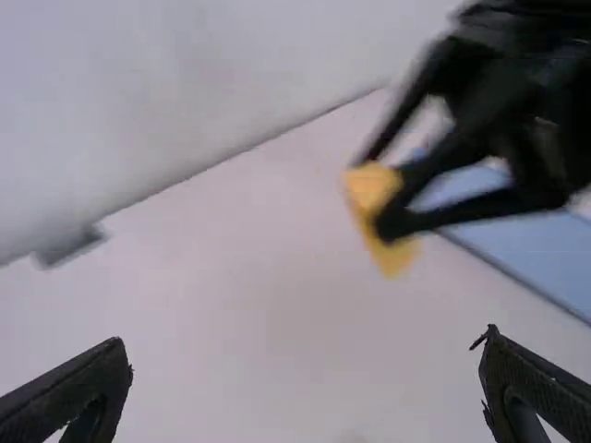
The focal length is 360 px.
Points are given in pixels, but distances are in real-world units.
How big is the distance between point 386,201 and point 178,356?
257 millimetres

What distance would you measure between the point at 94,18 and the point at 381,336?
406mm

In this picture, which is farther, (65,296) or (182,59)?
(182,59)

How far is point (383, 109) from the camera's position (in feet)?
2.87

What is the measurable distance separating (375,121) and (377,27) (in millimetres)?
188

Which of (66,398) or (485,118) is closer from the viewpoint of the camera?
(66,398)

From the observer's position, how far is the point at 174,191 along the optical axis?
0.48 m

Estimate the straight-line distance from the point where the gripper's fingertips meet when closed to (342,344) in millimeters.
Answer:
291

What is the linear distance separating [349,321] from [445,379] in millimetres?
112

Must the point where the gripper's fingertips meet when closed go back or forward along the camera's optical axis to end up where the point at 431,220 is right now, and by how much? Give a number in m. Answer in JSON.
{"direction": "forward", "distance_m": 0.058}

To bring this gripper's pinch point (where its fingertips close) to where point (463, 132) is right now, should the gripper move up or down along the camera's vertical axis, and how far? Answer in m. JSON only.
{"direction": "up", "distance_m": 0.068}

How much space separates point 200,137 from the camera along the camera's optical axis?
497 millimetres

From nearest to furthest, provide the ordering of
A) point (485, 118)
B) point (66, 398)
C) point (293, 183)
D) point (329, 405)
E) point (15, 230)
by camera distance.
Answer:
point (66, 398) → point (485, 118) → point (329, 405) → point (15, 230) → point (293, 183)

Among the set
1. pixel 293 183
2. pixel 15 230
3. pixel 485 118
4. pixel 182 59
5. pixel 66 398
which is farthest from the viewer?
pixel 293 183

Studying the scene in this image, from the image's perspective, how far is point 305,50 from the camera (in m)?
0.58

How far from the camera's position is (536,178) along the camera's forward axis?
14.3cm

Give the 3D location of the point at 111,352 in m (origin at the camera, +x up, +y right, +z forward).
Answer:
(-0.031, -0.046, 0.086)

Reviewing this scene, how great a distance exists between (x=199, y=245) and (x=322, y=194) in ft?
0.70

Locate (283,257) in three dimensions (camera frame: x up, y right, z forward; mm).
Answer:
(-39, -25, 439)

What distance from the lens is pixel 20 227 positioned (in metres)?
0.35

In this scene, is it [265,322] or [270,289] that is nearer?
[265,322]

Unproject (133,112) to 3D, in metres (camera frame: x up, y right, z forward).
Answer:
(0.122, -0.184, 0.388)

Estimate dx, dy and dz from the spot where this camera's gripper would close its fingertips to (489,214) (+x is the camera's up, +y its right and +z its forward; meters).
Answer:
(0.039, 0.078, 0.056)

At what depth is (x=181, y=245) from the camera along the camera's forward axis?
0.42m

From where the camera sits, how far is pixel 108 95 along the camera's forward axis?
0.35 meters

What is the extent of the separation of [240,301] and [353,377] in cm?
13.6

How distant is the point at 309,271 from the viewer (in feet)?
1.42
